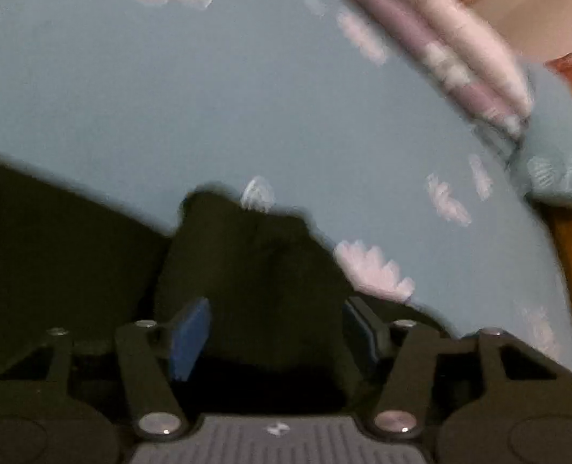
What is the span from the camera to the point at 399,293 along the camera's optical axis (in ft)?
1.320

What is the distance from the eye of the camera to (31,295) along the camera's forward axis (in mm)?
173

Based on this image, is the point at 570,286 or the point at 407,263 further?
the point at 570,286

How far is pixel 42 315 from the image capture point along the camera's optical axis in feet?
0.568

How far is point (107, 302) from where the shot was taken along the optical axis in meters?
0.201

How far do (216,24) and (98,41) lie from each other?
0.174m

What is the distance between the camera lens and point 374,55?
752mm

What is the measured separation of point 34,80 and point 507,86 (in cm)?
116.7

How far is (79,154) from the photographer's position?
0.764ft

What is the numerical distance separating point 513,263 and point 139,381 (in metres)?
0.816

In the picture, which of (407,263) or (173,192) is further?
(407,263)

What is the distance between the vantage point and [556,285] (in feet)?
2.993

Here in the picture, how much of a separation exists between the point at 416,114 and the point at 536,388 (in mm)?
746

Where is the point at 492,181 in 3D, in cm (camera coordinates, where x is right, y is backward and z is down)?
(51.7, -90.0, -12.0)

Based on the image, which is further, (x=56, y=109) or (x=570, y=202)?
(x=570, y=202)

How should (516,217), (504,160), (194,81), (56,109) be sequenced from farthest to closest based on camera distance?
(504,160)
(516,217)
(194,81)
(56,109)

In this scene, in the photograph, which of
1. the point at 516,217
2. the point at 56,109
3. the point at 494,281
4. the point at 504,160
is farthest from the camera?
the point at 504,160

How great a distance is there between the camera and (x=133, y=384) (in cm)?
7.2

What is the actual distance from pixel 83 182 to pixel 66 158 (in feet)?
0.069

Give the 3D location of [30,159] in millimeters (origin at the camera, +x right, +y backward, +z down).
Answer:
(-157, -207, -43)

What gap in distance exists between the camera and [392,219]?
1.519 feet

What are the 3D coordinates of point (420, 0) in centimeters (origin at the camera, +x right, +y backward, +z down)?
(33.6, -82.9, -56.8)

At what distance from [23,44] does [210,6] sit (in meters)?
0.263
